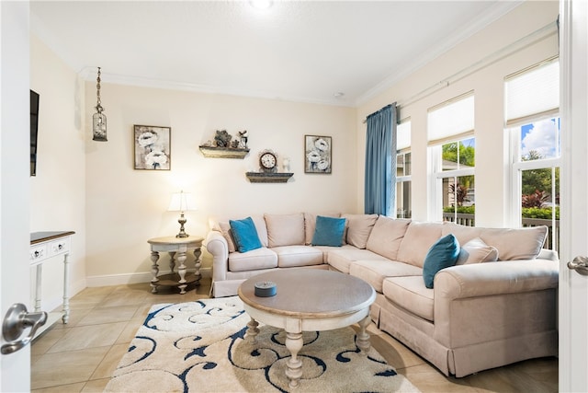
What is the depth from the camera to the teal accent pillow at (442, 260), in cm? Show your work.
Edge pixels: (458, 241), (422, 278)
Real size across the view ~ 37.4 cm
Size in pixels = sqrt((458 - 422)**2 + (278 - 241)**2) = 52 px
Focal length ~ 290 px
Distance = focal length * real size / size in pixels = 290 * 37.4 / 52 = 208.6 cm
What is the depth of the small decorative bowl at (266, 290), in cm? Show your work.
Edge pixels: (254, 289), (277, 289)
Real size across the view ~ 15.8 cm
Size in pixels = 277 - 254 = 23 px
Distance = focal length * real size / size in pixels = 290 * 15.8 / 23 = 199.2 cm
